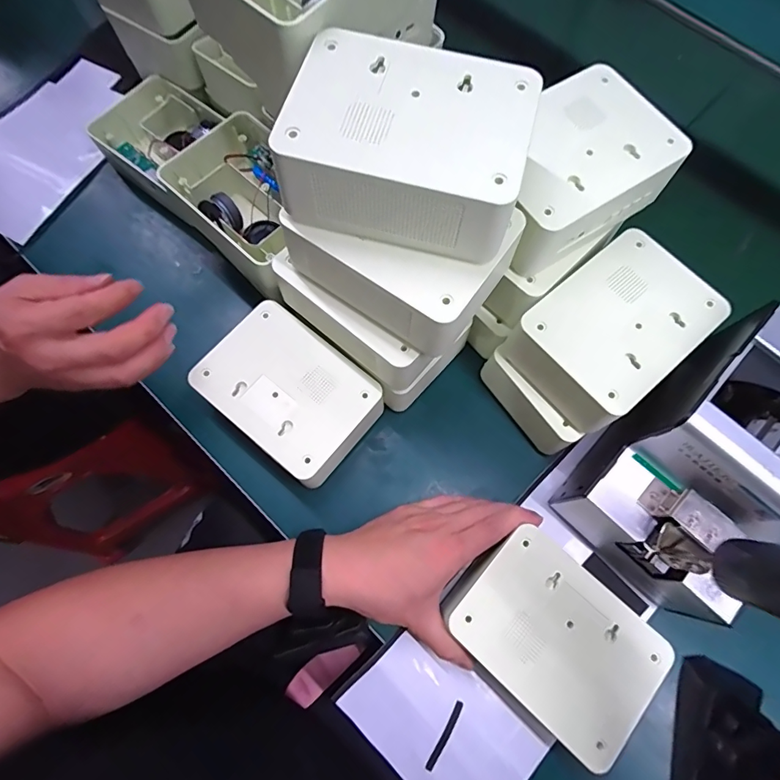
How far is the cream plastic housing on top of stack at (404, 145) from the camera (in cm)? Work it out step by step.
Edges: (277, 118), (524, 172)
Physical size ≈ 15.4 cm
Apparent size = √((524 - 277)² + (172 - 118)²) = 253 px
Focal length ≈ 450 px
Depth = focal length · physical size / apparent size = 450 · 15.4 / 253 = 27.4 cm
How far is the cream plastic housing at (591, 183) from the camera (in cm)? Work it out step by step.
Edges: (658, 110), (513, 270)
Physical size ≈ 16.4 cm
Apparent size = √((658 - 513)² + (270 - 110)²) = 216 px
Depth = focal length · physical size / apparent size = 450 · 16.4 / 216 = 34.2 cm
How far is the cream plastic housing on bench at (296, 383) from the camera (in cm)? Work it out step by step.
Edges: (223, 338), (353, 448)
Physical size ≈ 15.3 cm
Apparent size = √((353 - 223)² + (448 - 338)²) = 170 px
Depth = focal length · physical size / apparent size = 450 · 15.3 / 170 = 40.5 cm
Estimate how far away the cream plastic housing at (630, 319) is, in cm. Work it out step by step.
Edges: (541, 395), (681, 262)
Physical size ≈ 15.4 cm
Apparent size = √((681 - 541)² + (395 - 262)²) = 193 px
Depth = focal length · physical size / apparent size = 450 · 15.4 / 193 = 35.9 cm
